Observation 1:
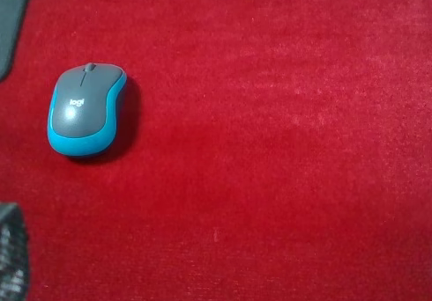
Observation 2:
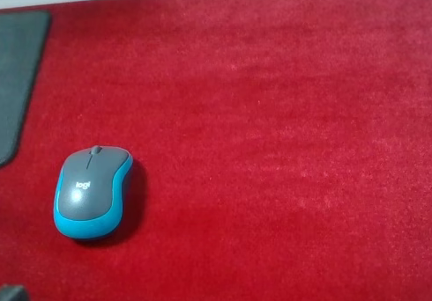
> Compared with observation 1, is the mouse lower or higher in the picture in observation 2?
lower
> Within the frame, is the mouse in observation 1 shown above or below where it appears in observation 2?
above
